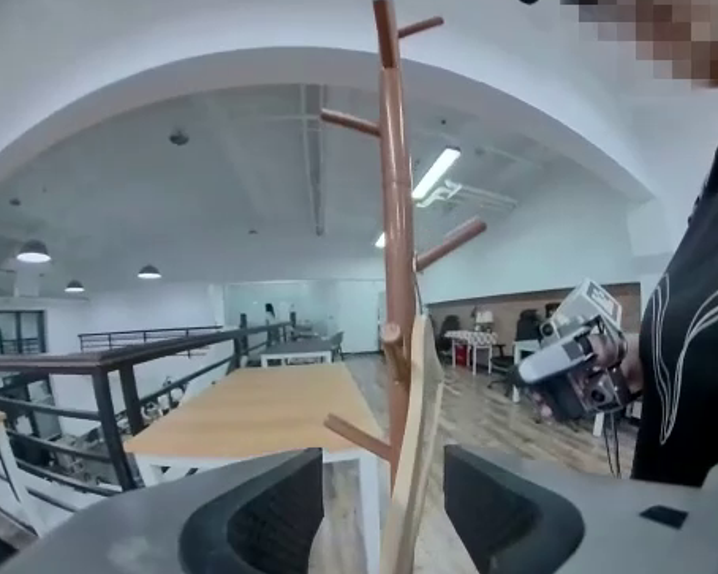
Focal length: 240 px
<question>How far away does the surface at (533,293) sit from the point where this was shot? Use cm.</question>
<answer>About 285.0 centimetres</answer>
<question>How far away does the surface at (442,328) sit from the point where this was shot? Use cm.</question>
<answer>About 500.4 centimetres</answer>
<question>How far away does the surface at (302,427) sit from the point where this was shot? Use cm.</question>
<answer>About 68.3 centimetres</answer>
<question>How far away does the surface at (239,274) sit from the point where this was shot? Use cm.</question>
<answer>About 520.0 centimetres</answer>
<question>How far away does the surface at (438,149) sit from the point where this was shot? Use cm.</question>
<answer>About 297.5 centimetres</answer>
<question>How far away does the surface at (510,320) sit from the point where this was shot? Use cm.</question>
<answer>About 328.0 centimetres</answer>
